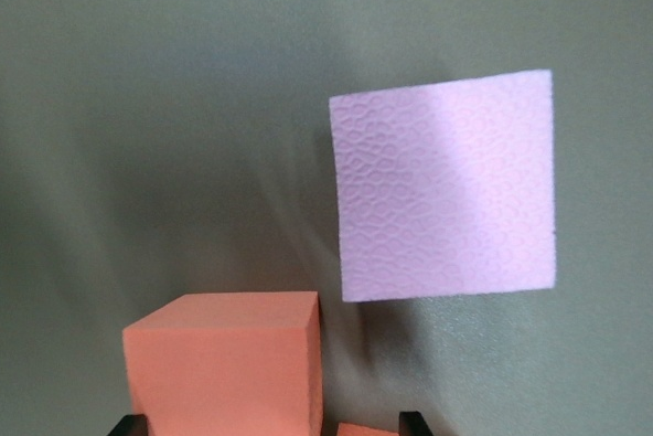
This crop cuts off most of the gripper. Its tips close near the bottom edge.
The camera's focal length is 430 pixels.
Question: Relative to the gripper, how far over to the left or right is the pink block located at (446, 162)? No need to be exact. Use a full sentence.
Answer: The side offset from the fingertips to the pink block located at (446, 162) works out to 49 millimetres to the right.

Question: Can you tell how far the orange block located at (225, 369) is from the camera? No need to be exact. Use a full sentence.
Answer: From the viewpoint of this photo, the orange block located at (225, 369) is 132 millimetres away.

Question: The orange block located at (225, 369): does the gripper go up or down in its camera picture to point straight at it? Use a full sentence.
Answer: To be aimed dead at the orange block located at (225, 369), I should move in my camera view up.

Question: What lateral offset separates the orange block located at (225, 369) from the gripper's fingertips? No need to be exact. Use a full sentence.
Answer: I need to move sideways to line up with the orange block located at (225, 369), and the move is 13 millimetres to the left.

Question: Looking through the gripper camera, what's the vertical distance between the gripper's aim line and the pink block located at (446, 162)? No need to be exact. Use a full sentence.
Answer: From the hand camera's perspective, the pink block located at (446, 162) is offset from the gripper centerline by 92 millimetres up.

